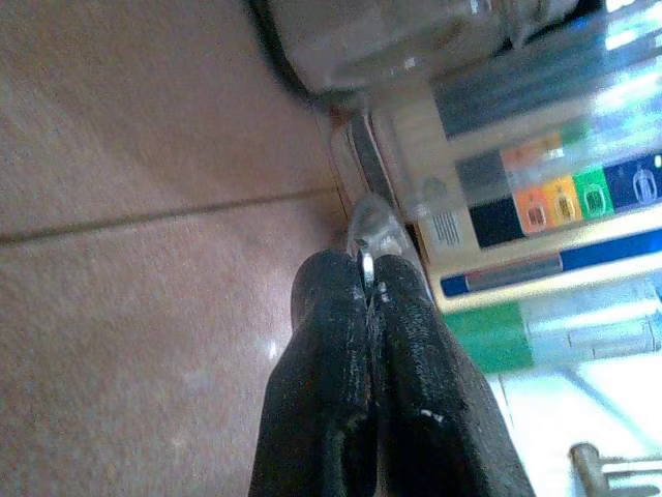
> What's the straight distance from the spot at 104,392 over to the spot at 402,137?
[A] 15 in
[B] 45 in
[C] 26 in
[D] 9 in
D
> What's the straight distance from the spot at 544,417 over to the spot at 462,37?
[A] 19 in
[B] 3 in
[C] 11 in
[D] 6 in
A
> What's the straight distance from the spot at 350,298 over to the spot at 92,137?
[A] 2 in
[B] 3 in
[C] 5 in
B
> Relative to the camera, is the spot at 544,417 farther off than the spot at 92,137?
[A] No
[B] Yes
B
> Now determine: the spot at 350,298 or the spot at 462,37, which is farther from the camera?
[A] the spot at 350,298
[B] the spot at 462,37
B
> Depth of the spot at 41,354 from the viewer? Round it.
3 in.
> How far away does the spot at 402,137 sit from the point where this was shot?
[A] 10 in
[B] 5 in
A
